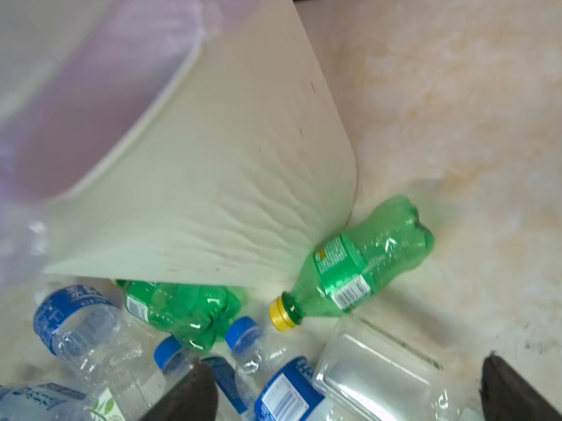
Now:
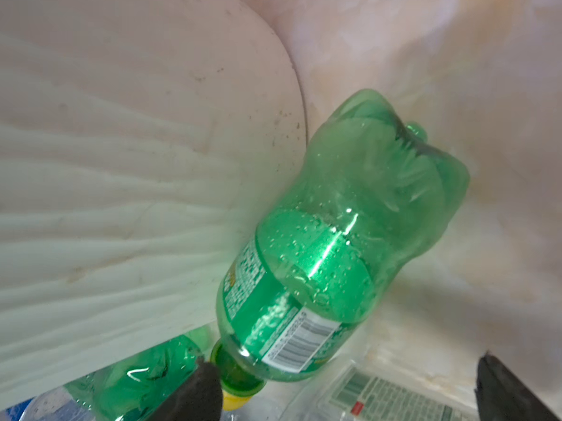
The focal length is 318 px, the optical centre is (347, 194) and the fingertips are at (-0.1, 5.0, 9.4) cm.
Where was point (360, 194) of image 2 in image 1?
[396, 236]
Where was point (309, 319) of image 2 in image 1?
[360, 282]
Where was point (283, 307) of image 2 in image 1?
[353, 274]
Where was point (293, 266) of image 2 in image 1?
[362, 257]
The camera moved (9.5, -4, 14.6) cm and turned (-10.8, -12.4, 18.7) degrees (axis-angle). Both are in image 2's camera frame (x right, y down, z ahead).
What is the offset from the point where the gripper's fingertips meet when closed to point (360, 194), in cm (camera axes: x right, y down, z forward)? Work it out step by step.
Match in image 1: (396, 236)
Lens distortion: small
Without the rotation = (396, 236) rotated by (10.8, 12.4, -18.7) degrees = (471, 147)
Disparity in x = 471 − 360 = 111 px
Pixels from centre = 471 − 347 = 124 px
Depth = (focal length × move right − pixels from centre × move ahead) ÷ disparity = (318 × 9.5 − 124 × 14.6) ÷ 111 = (3021 − 1810.4) ÷ 111 = 1210.6 ÷ 111 = 10.9 cm
Right of the camera = (x − centre x) × depth ÷ focal length = (360 − 347) × 10.9 ÷ 318 = 0.4 cm
Down from the camera = (y − centre y) × depth ÷ focal length = (194 − 194) × 10.9 ÷ 318 = 0.0 cm
Offset = (right, down, depth) − fingertips = (0.4, 0.0, 10.9) − (-0.1, 5.0, 9.4) = (0.5, -5.0, 1.5) cm
Would closing now pinch that exact spot? no
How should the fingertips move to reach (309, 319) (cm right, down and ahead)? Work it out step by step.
Match in image 1: (360, 282)
Lens distortion: small
Without the rotation = (360, 282) rotated by (10.8, 12.4, -18.7) degrees = (447, 203)
Disparity in x = 447 − 309 = 138 px
Pixels from centre = 447 − 347 = 100 px
Depth = (focal length × move right − pixels from centre × move ahead) ÷ disparity = (318 × 9.5 − 100 × 14.6) ÷ 138 = (3021 − 1460) ÷ 138 = 1561 ÷ 138 = 11.3 cm
Right of the camera ≈ -1.4 cm
Down from the camera ≈ 4.2 cm
Offset = (right, down, depth) − fingertips = (-1.4, 4.2, 11.3) − (-0.1, 5.0, 9.4) = (-1.3, -0.8, 1.9) cm
Would closing now pinch that exact spot? no
